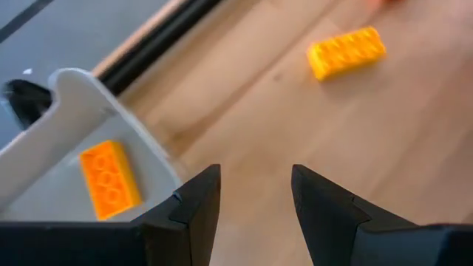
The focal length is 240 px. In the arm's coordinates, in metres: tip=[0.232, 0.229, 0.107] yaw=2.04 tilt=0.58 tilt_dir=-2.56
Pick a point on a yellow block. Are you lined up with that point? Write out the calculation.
Yellow block: pixel (346, 51)
Where the gripper would land: (258, 184)
Offset right in the image ~ 0.086 m
Offset up in the image ~ 0.125 m
Image right, in the arm's axes = (cos(yaw), sin(yaw)) = (cos(2.04), sin(2.04)) = (-0.452, 0.892)
Image up, in the arm's axes = (-sin(yaw), cos(yaw)) = (-0.892, -0.452)
Move = offset right * image right + offset up * image up = 0.086 * (-0.452, 0.892) + 0.125 * (-0.892, -0.452) = (-0.150, 0.020) m
Goal = tip + move = (0.232, 0.229) + (-0.150, 0.020) = (0.082, 0.249) m
Length of the move = sqrt((-0.150)**2 + 0.020**2) = 0.151 m
Lined up (within 0.02 m)? 0.151 >= 0.02, so no
